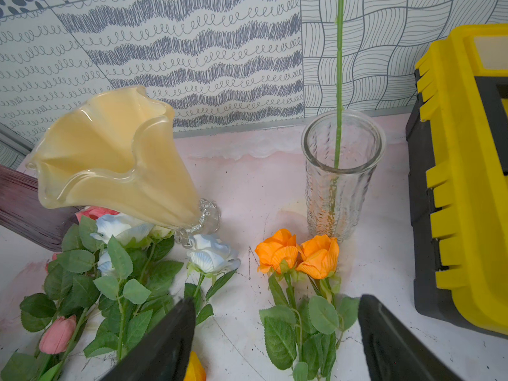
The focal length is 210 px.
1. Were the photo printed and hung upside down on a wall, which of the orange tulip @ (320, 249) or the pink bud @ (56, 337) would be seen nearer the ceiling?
The pink bud.
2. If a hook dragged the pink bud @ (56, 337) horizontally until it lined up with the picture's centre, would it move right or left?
Right.
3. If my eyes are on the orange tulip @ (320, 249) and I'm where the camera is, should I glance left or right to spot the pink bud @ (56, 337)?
Left.
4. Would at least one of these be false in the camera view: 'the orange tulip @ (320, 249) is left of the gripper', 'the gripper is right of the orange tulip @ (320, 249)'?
Yes.
